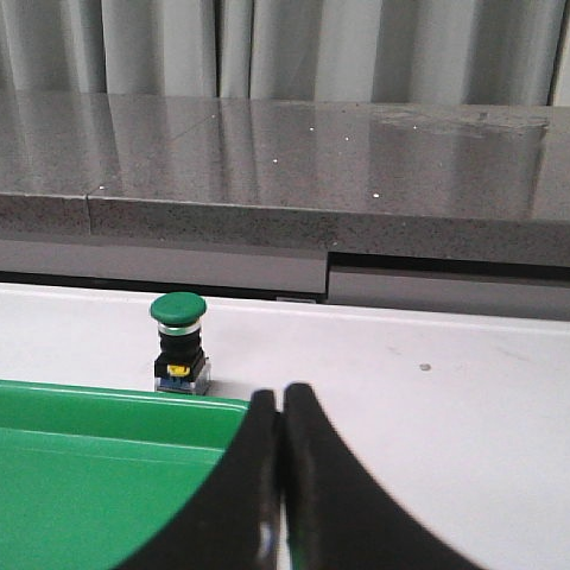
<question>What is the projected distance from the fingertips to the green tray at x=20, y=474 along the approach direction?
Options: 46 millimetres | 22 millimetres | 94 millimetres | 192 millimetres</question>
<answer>192 millimetres</answer>
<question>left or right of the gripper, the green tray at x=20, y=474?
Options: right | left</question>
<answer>left</answer>
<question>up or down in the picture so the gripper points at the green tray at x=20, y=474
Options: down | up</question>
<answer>down</answer>
